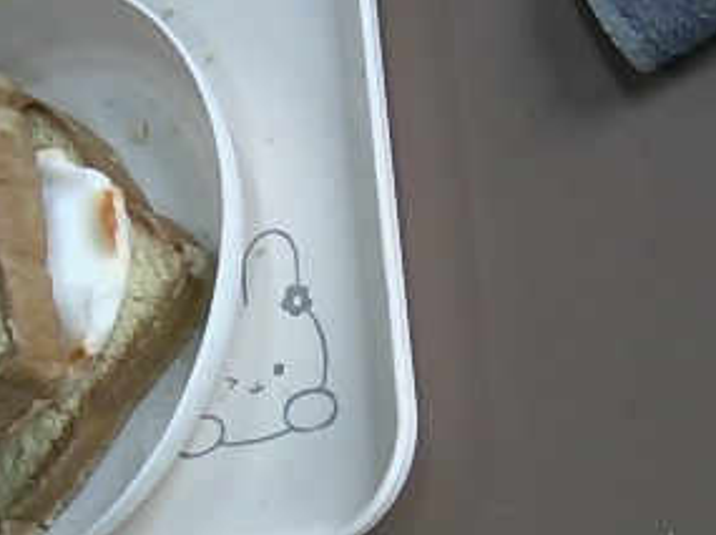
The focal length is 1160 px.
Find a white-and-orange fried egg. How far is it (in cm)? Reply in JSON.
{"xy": [74, 229], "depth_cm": 34.2}
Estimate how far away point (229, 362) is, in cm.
34.9
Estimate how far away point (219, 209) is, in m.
0.36
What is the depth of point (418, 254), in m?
0.32
